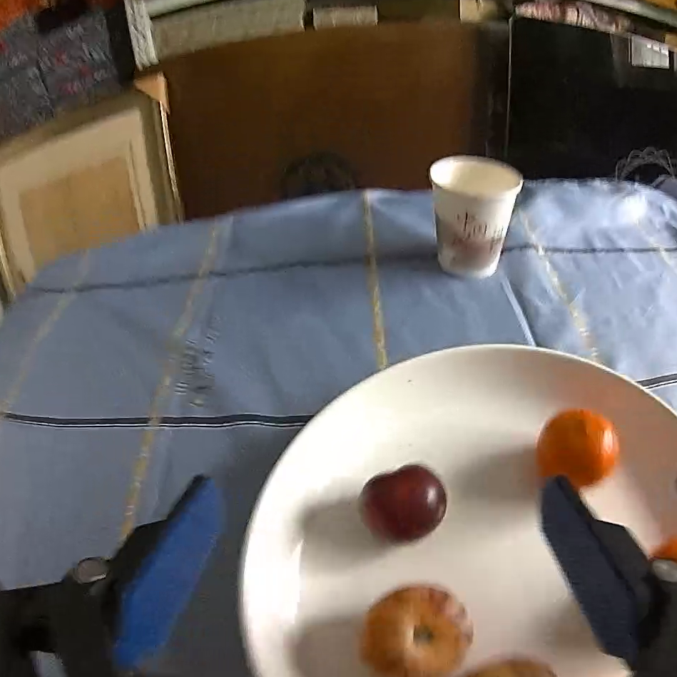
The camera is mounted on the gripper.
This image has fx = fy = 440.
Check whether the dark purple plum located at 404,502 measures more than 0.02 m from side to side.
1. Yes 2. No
1.
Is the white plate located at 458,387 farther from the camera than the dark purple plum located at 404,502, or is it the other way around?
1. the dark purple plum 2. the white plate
2.
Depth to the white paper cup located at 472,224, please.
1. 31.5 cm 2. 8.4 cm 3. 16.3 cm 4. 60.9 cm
1.
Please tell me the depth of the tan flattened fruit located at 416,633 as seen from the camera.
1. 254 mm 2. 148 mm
2.
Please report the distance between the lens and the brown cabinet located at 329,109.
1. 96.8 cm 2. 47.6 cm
1.
